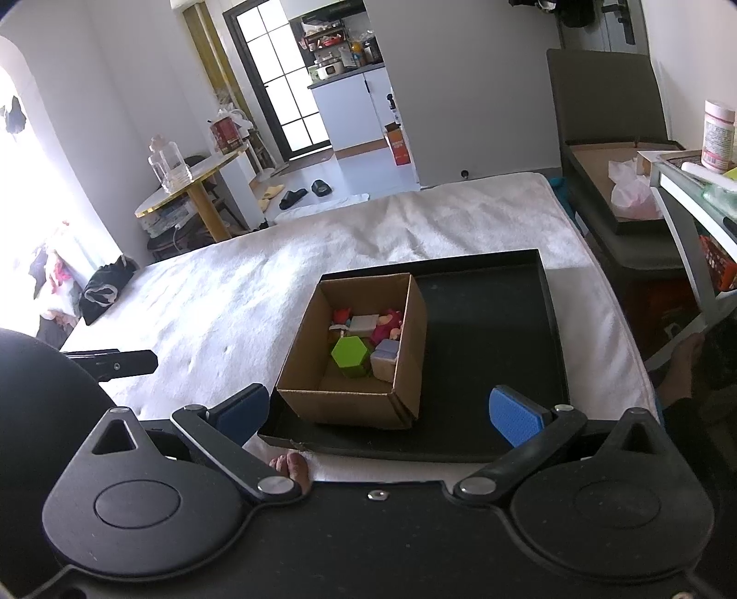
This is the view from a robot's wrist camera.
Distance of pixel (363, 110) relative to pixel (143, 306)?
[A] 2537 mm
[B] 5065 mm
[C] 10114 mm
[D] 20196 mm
[A] 2537 mm
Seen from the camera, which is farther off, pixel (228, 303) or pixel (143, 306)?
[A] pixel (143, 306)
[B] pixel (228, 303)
[A] pixel (143, 306)
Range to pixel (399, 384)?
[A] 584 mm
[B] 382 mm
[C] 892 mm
[B] 382 mm
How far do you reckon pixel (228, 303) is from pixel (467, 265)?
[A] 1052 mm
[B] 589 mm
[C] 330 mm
[B] 589 mm
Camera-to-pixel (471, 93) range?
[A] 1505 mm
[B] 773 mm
[A] 1505 mm
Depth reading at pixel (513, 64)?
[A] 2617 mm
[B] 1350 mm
[B] 1350 mm
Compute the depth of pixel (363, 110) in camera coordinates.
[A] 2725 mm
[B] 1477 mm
[A] 2725 mm
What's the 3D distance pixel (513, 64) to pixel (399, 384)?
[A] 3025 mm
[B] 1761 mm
[B] 1761 mm
